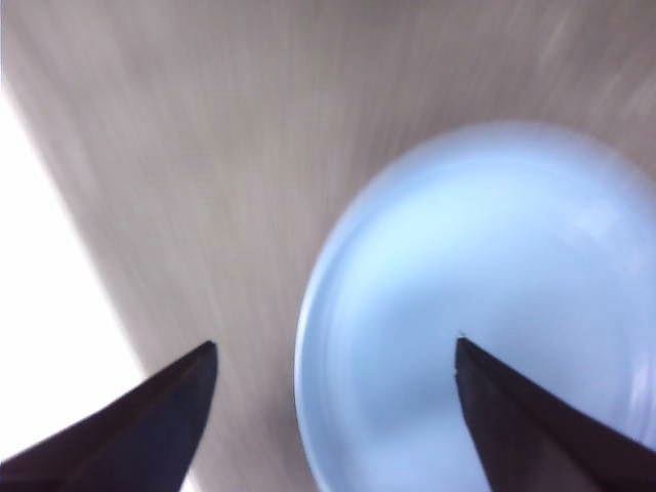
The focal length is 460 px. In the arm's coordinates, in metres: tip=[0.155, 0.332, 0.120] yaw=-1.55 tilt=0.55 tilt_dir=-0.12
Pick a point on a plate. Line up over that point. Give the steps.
Plate: at (482, 308)
Where the gripper would land: (321, 343)
Error right in the picture: about 0.076 m
Error up in the picture: about 0.016 m
Picture right, in the arm's axes = (cos(yaw), sin(yaw)) = (cos(-1.55), sin(-1.55)) = (0.021, -1.000)
Picture up, in the arm's axes = (-sin(yaw), cos(yaw)) = (1.000, 0.021)
Move = error right * picture right + error up * picture up = 0.076 * (0.021, -1.000) + 0.016 * (1.000, 0.021) = (0.018, -0.076) m
New position = tip + move = (0.155, 0.332) + (0.018, -0.076) = (0.173, 0.256) m
Length of the move = sqrt(0.018^2 + (-0.076)^2) = 0.078 m
Lined up before moving (within 0.02 m)? 0.078 >= 0.02, so no
